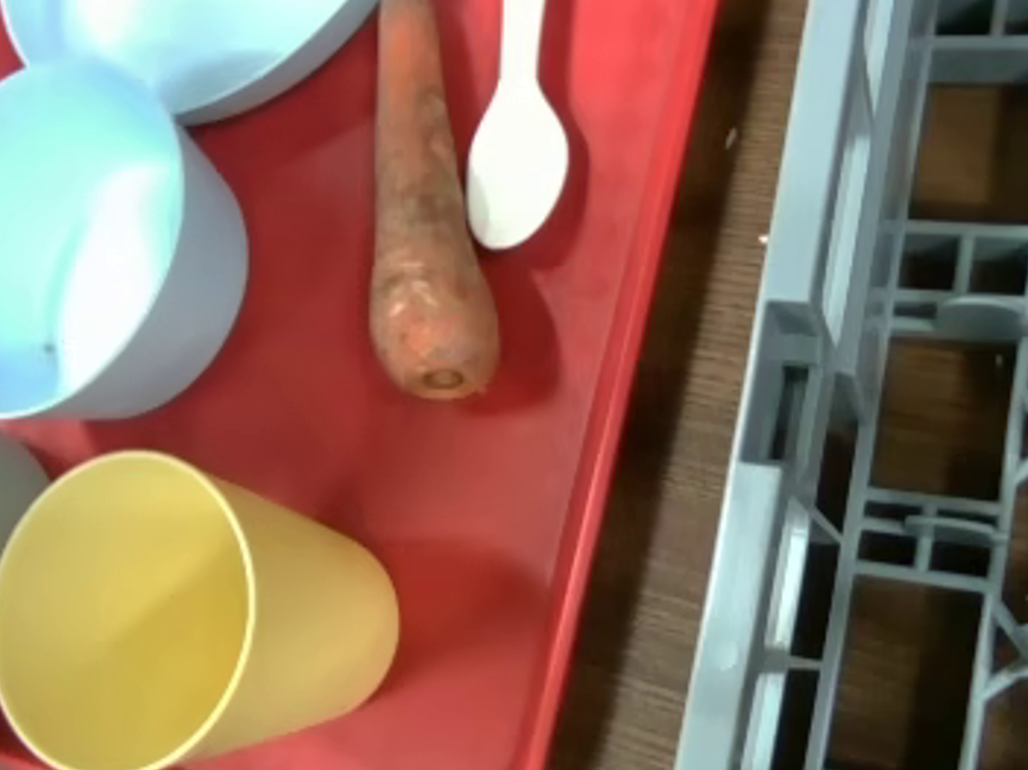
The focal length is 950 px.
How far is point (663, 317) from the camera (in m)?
0.281
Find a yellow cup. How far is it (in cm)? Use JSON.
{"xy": [191, 616], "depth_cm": 27.3}
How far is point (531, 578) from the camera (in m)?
0.279
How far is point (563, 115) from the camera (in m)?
0.298
